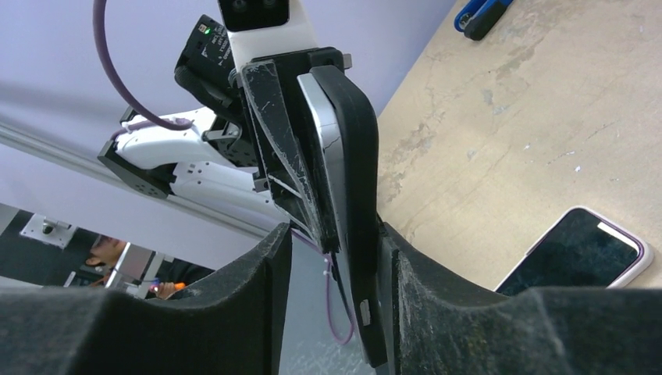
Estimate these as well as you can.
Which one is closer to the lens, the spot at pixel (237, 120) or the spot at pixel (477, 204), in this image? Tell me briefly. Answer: The spot at pixel (237, 120), it seems.
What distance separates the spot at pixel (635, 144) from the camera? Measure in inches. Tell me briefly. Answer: Approximately 11.9 inches.
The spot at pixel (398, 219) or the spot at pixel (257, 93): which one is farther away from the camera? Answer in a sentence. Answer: The spot at pixel (398, 219) is further away.
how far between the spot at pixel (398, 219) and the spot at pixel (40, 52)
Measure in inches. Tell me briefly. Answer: roughly 29.1 inches
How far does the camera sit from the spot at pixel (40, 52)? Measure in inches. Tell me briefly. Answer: About 25.2 inches from the camera.
